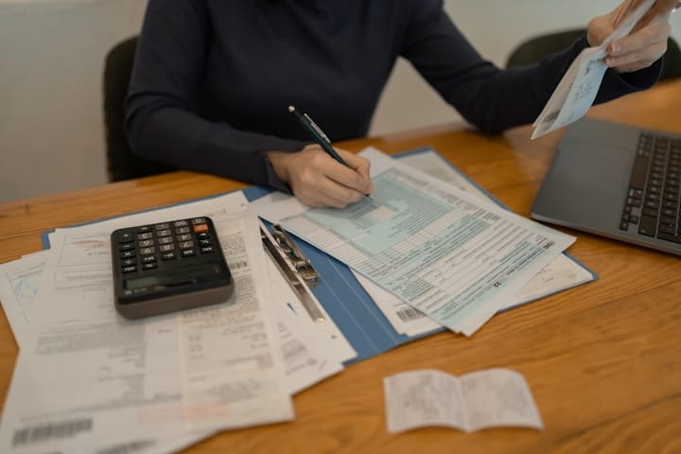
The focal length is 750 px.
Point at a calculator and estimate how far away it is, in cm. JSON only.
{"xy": [168, 268], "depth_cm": 59.9}
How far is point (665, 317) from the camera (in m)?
0.62
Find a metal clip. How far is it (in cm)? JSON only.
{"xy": [295, 256], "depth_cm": 65.8}
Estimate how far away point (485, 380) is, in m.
0.55
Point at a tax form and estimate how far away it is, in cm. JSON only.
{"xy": [427, 242], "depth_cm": 68.3}
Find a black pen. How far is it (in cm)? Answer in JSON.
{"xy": [320, 138], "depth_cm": 71.0}
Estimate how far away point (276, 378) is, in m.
0.54
